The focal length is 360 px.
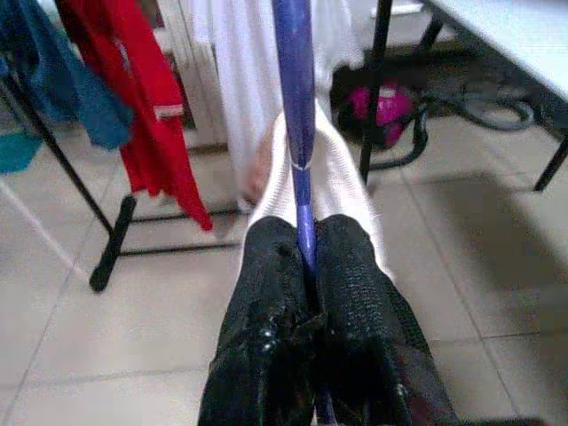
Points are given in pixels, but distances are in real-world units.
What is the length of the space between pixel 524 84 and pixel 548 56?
0.03 metres

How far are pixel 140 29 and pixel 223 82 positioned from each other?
10.57 inches

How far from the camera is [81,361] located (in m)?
0.87

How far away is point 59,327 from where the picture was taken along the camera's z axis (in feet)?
3.06

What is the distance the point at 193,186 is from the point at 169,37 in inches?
21.24

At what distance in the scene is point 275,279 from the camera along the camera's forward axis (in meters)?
0.07

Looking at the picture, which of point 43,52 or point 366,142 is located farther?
point 366,142

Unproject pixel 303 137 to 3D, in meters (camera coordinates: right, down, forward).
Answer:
(0.004, -0.017, 0.084)

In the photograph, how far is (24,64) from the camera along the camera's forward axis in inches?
25.33

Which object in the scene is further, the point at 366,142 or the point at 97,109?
the point at 366,142

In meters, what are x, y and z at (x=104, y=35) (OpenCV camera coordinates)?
(-0.340, -0.320, 0.653)

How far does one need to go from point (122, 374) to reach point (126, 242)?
0.42 meters

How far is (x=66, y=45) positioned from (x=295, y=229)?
0.71 m

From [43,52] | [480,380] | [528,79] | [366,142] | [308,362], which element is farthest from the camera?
[366,142]

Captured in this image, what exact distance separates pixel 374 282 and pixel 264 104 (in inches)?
29.47

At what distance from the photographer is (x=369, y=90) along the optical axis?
0.82m

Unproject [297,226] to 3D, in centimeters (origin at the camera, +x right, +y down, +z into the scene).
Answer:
(0.3, 0.5, 8.8)

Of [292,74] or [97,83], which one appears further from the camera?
[97,83]

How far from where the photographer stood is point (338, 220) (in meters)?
0.09

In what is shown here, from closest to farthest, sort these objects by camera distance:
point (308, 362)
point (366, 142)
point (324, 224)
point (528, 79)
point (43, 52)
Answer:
1. point (308, 362)
2. point (324, 224)
3. point (528, 79)
4. point (43, 52)
5. point (366, 142)

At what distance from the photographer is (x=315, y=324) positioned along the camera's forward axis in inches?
2.42

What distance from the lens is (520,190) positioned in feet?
3.52

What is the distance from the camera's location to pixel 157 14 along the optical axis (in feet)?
3.41
